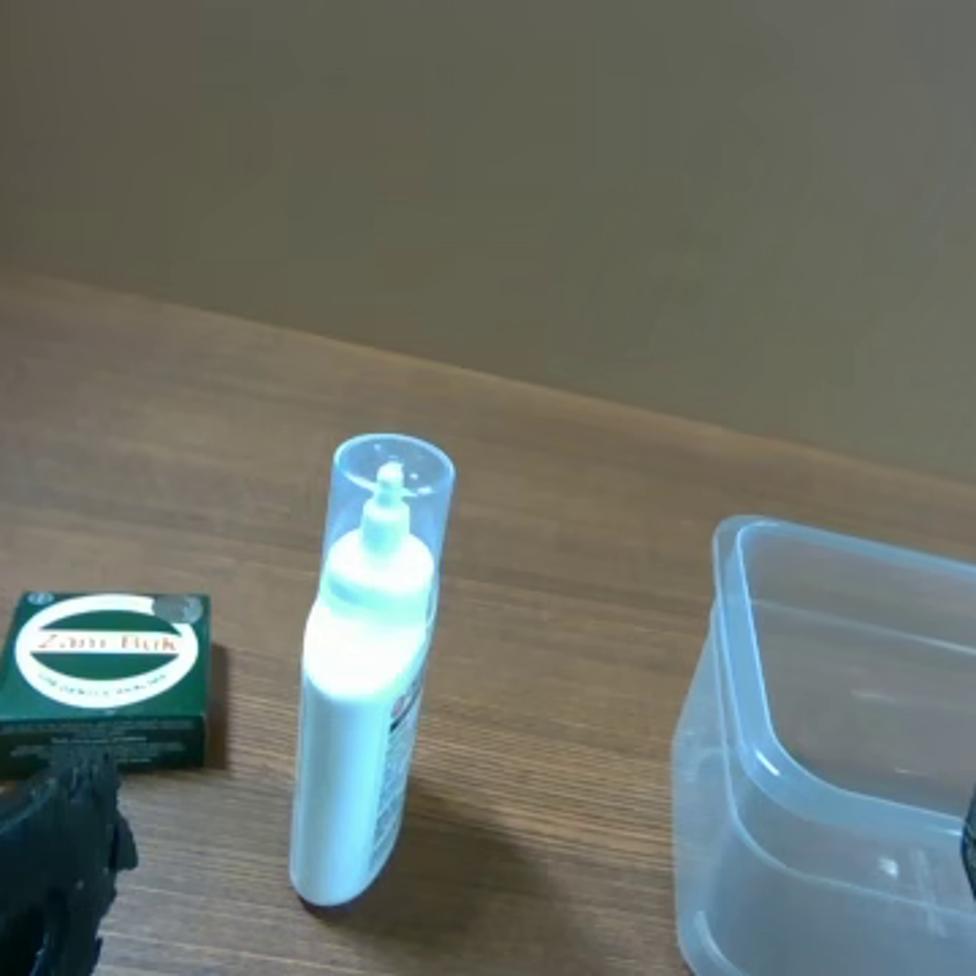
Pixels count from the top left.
If the camera turned toward the green box located at (101,687) and badly overshot, from which edge of the view would the green box located at (101,687) leave, right or left? Format: JSON
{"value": "right"}

Which half of the frame is the worse place to drop a tool that must not touch the part of the green box located at (101,687), right or left? Format: JSON
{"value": "left"}

